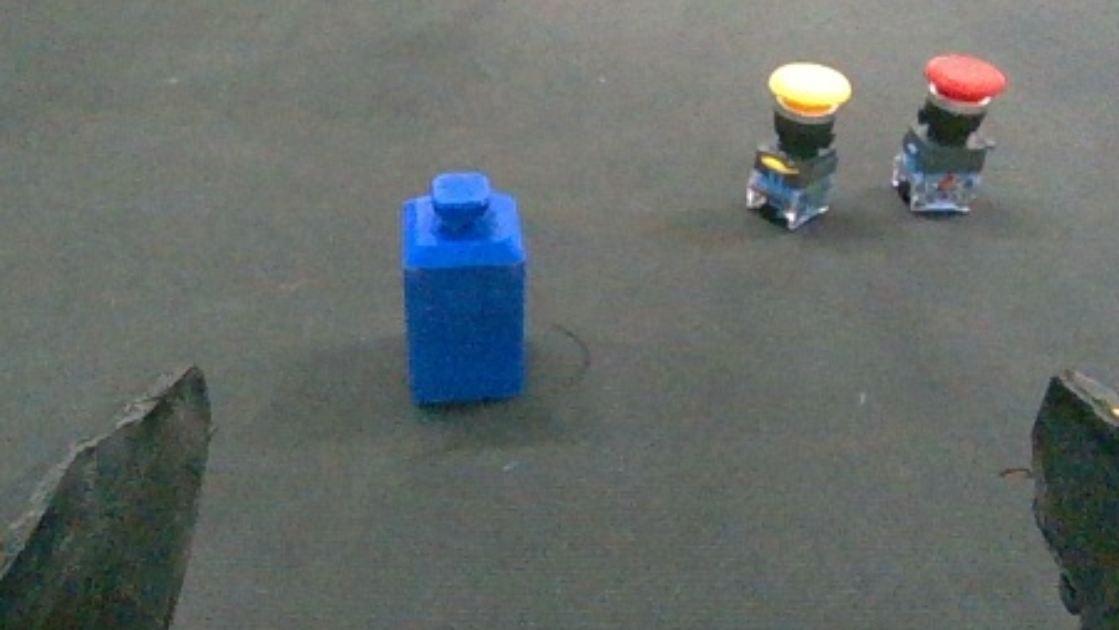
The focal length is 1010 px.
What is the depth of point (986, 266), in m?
0.49
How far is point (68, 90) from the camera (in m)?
0.65
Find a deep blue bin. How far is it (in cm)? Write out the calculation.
Pixel: (465, 261)
Edge pixels: (406, 290), (525, 285)
Size in the image = sqrt((525 - 406)^2 + (290 - 285)^2) = 119 px
True size ≈ 4.4 cm
Depth = focal length * true size / size in the image = 1010 * 4.4 / 119 = 37.3 cm
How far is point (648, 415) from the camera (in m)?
0.40
